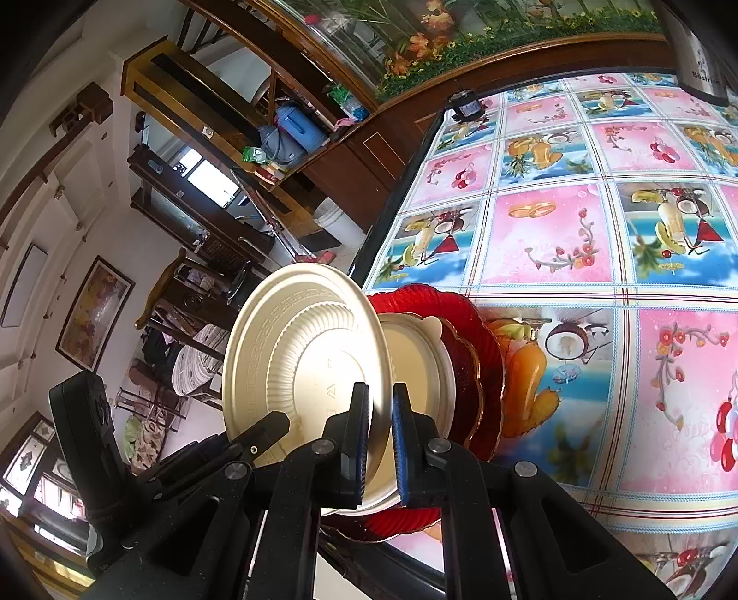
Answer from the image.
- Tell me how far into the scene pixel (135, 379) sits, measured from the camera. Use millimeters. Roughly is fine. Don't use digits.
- Two thousand eight hundred sixty-three millimetres
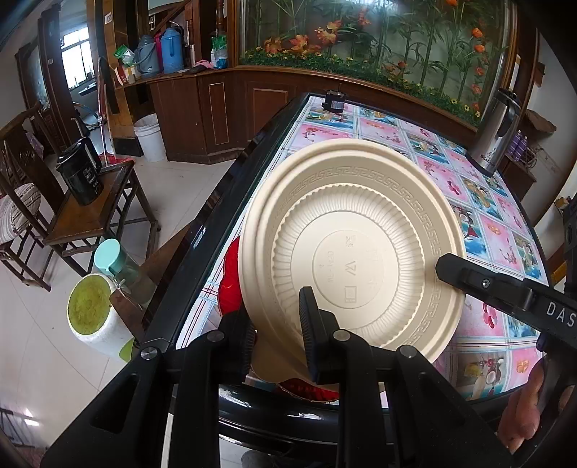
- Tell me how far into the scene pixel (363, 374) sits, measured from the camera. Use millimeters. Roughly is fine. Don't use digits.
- Fifty-six millimetres
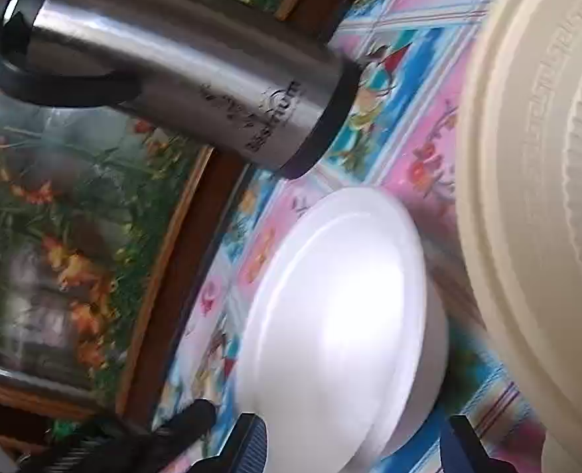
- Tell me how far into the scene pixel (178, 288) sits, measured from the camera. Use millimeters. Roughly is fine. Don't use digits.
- One thousand one hundred ninety-three millimetres
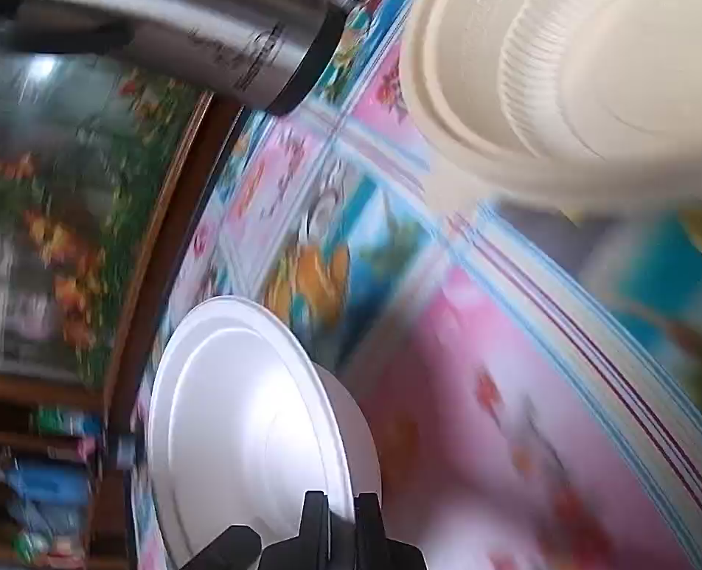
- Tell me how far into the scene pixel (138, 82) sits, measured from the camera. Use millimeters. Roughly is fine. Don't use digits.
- One thousand thirty millimetres
